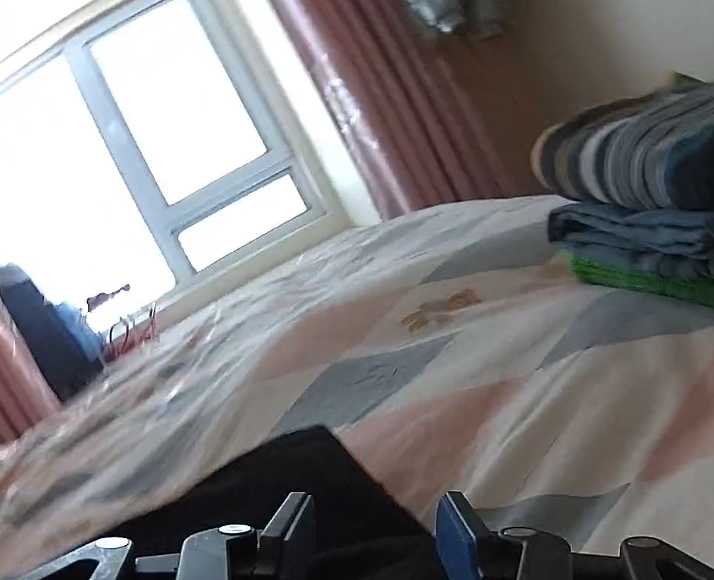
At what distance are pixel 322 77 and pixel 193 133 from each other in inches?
26.50

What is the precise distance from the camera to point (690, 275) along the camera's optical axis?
1.048 feet

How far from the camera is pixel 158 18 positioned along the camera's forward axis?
2081 millimetres

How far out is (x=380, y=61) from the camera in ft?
5.54

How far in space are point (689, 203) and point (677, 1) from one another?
3.633 ft

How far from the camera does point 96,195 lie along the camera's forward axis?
2117mm

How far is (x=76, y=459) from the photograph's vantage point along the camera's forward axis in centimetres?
78.6

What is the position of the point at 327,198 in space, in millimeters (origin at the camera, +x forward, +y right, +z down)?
(2279, -118, -369)

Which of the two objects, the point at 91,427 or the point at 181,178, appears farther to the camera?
the point at 181,178

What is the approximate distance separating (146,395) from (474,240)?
64.9 cm

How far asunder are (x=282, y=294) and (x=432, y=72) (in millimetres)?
971

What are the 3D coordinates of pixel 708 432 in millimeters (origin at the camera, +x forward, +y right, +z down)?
(219, 161, 59)

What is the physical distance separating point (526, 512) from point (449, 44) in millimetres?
1728

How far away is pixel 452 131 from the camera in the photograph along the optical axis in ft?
5.66

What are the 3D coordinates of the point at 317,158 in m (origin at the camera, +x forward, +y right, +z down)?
(2.230, -0.156, -0.526)

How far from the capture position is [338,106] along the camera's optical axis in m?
1.78

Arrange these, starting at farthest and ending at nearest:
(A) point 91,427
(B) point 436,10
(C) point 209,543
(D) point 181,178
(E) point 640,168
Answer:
(D) point 181,178
(B) point 436,10
(A) point 91,427
(E) point 640,168
(C) point 209,543

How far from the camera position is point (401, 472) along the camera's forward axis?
319mm

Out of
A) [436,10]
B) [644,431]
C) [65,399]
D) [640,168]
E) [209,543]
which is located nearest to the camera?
[209,543]

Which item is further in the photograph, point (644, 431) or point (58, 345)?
point (58, 345)

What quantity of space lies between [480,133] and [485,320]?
4.561 ft

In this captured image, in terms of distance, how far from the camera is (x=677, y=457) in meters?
0.22
